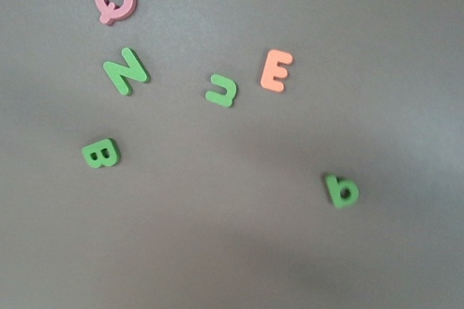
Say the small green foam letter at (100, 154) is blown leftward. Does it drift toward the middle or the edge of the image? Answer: the edge
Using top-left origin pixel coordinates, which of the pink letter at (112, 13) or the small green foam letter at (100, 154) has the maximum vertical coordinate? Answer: the small green foam letter
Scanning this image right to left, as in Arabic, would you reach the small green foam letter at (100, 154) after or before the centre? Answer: after
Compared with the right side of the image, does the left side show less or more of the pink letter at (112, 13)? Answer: more
